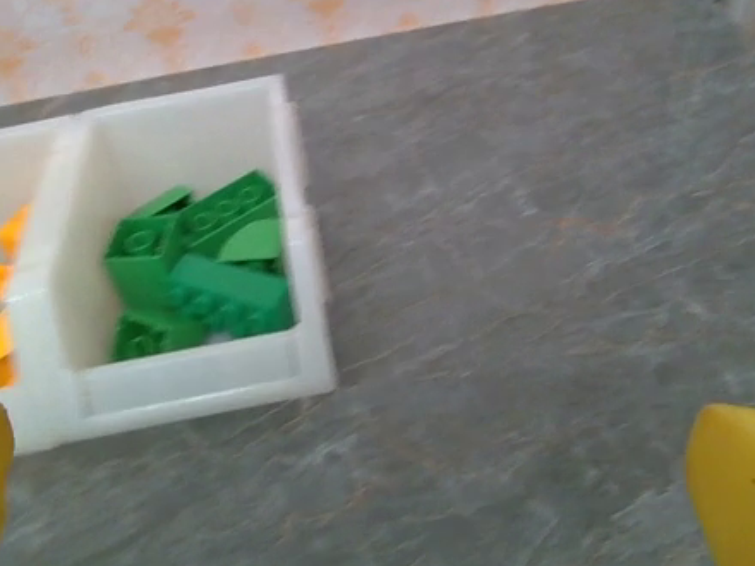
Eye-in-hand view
- the blocky green lego at [242, 302] lateral position vs fingertips: Left by 5.2cm.
- the blocky green lego at [242, 302] distance along gripper axis: 19.5cm.
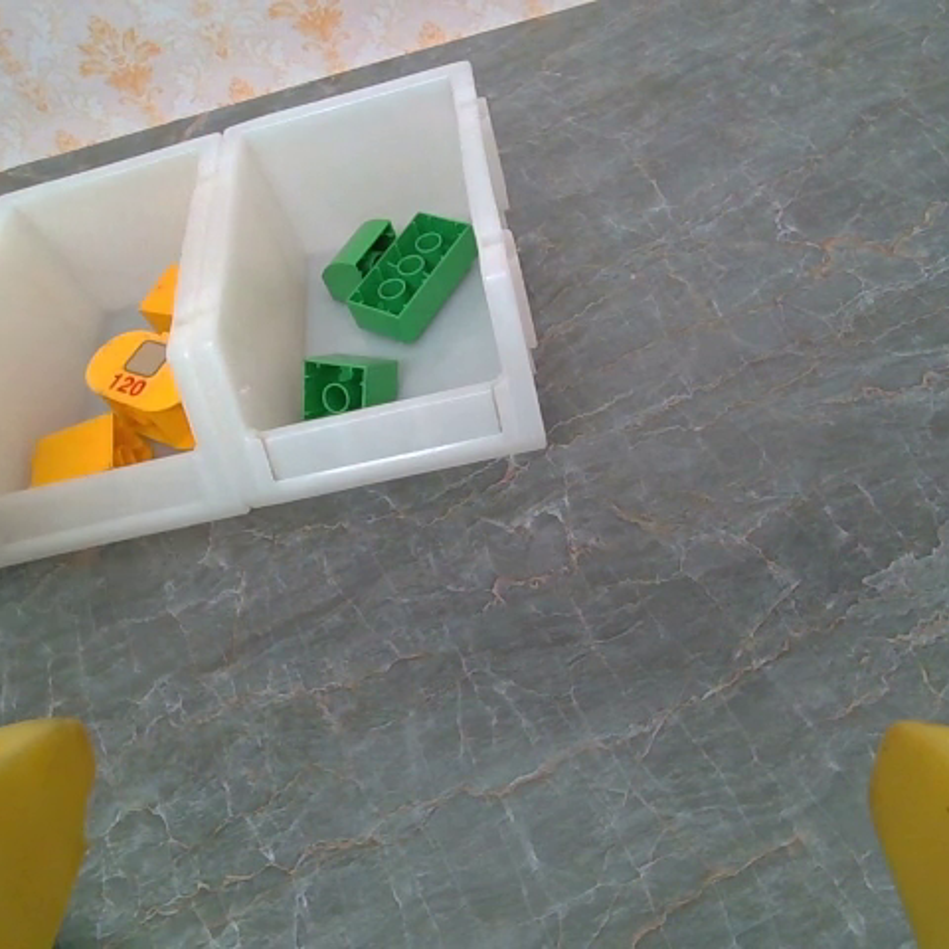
- the blocky green lego at [341, 384] lateral position vs fingertips: Left by 6.1cm.
- the blocky green lego at [341, 384] distance along gripper axis: 24.5cm.
